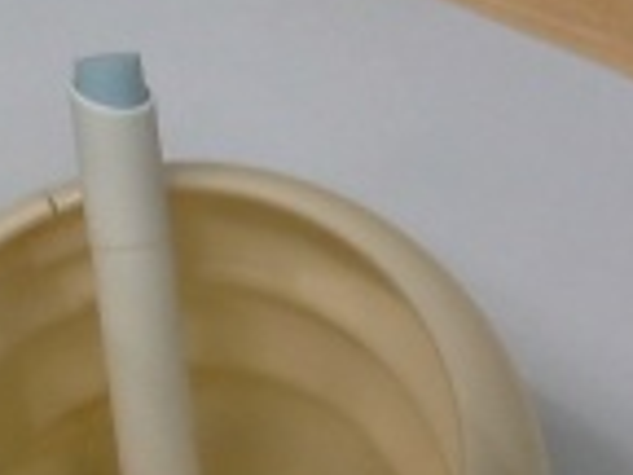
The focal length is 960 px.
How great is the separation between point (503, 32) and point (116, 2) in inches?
5.10

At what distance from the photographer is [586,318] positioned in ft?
0.826

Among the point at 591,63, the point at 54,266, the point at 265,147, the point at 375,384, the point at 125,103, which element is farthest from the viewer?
the point at 591,63

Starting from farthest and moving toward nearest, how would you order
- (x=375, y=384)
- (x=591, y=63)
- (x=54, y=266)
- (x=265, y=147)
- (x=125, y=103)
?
(x=591, y=63) → (x=265, y=147) → (x=375, y=384) → (x=54, y=266) → (x=125, y=103)

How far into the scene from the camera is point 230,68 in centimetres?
30.2

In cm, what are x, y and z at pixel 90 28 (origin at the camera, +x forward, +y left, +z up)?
(31.3, 7.7, 7.1)

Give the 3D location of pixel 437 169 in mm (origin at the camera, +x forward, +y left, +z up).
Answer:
(279, -33, 20)

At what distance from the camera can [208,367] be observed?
0.668 ft

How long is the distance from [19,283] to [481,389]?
0.075 m

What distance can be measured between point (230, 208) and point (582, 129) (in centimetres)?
16.4

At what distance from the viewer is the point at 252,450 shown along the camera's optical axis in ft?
0.698

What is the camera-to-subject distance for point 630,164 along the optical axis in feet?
0.920

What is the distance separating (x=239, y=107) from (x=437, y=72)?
0.205ft

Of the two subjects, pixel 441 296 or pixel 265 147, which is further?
pixel 265 147

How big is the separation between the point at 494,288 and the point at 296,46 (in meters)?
0.104

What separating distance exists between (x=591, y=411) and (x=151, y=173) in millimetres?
141

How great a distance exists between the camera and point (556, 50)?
0.308 meters

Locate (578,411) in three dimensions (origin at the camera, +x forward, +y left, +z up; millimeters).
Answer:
(238, -59, -39)

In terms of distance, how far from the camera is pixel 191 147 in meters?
0.283

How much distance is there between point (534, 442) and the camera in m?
0.133

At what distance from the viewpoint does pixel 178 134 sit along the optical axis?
286 millimetres

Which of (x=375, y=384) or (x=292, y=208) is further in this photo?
(x=375, y=384)
